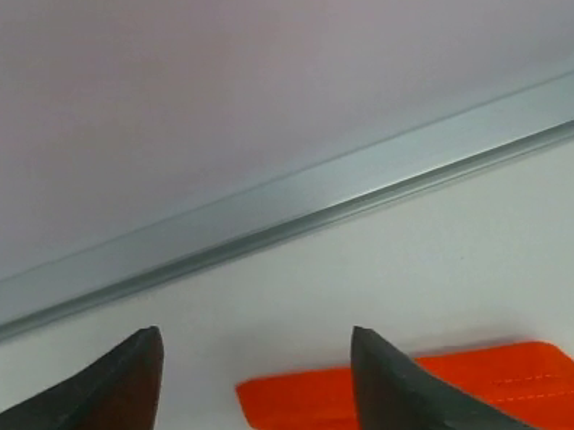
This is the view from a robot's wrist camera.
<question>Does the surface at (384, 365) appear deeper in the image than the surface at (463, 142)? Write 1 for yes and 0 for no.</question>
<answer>0</answer>
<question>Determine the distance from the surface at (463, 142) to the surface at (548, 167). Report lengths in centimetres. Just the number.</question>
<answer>3.9</answer>
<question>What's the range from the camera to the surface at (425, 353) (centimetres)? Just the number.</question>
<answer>23.1</answer>
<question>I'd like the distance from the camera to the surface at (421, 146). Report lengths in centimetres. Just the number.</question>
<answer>26.1</answer>
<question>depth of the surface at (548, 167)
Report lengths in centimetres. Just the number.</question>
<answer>25.8</answer>
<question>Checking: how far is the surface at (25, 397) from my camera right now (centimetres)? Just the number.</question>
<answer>24.7</answer>
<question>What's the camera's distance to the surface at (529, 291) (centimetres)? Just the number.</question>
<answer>23.9</answer>
